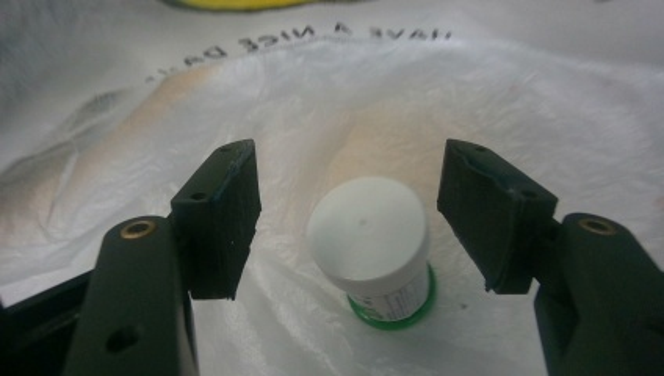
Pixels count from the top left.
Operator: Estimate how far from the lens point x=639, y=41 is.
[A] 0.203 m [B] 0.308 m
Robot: A
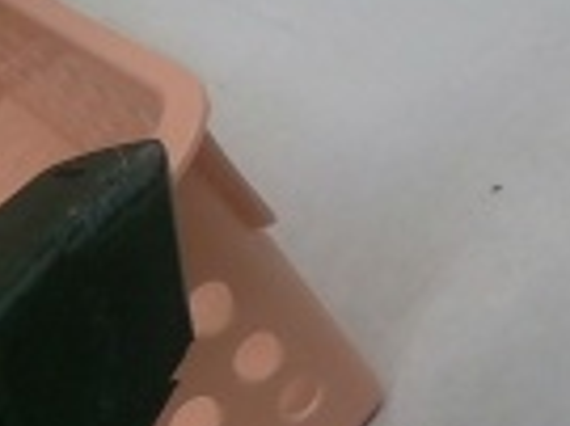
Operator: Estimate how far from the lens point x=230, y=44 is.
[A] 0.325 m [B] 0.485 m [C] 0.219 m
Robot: A
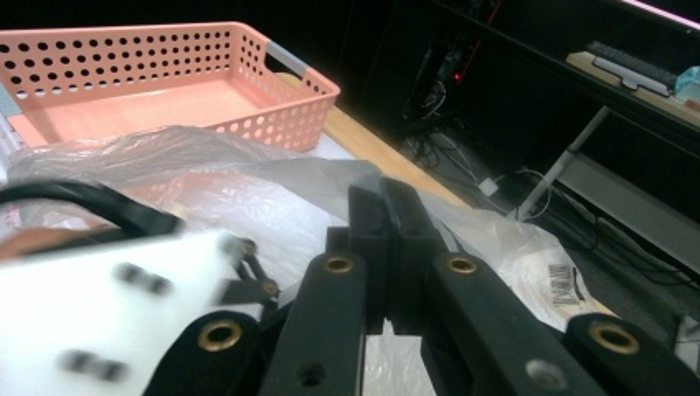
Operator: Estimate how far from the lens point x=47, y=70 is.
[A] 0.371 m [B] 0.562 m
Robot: A
